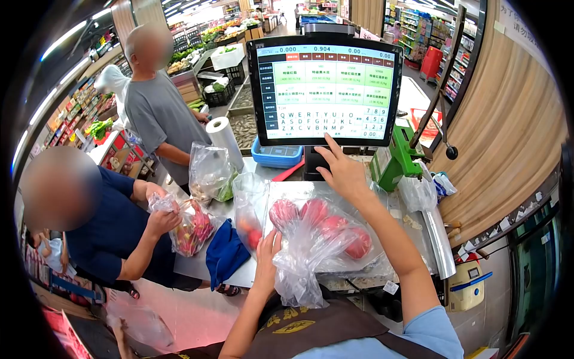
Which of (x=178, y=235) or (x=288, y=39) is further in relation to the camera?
(x=178, y=235)

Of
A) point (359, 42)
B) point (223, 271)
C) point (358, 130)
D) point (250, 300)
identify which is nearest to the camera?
point (359, 42)

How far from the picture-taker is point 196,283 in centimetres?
82.7

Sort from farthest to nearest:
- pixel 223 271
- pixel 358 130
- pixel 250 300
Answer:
pixel 223 271 → pixel 358 130 → pixel 250 300

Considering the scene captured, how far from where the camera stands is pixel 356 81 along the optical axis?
34.4 cm

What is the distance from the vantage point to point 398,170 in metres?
0.58

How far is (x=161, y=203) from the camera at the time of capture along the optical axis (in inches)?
17.63

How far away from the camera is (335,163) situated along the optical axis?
372 millimetres

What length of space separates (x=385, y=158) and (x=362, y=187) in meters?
0.32

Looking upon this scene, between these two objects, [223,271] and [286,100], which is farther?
[223,271]

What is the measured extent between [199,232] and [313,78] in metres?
0.62

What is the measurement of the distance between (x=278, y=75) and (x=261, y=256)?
0.42m

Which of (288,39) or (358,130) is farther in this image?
(358,130)

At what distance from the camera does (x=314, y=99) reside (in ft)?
1.25

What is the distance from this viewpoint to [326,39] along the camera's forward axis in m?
0.26

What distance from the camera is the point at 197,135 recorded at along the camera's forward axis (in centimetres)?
94.7

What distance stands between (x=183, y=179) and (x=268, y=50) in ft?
2.90

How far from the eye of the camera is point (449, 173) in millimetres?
582

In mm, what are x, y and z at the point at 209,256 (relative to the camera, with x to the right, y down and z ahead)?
(-310, 266, 598)

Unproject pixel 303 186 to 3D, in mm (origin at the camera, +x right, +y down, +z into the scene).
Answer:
(32, 5, 598)

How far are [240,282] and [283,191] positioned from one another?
0.37 m

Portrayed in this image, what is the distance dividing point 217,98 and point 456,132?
2.88 m

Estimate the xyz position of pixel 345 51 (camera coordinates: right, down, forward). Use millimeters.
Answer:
(109, -281, 301)
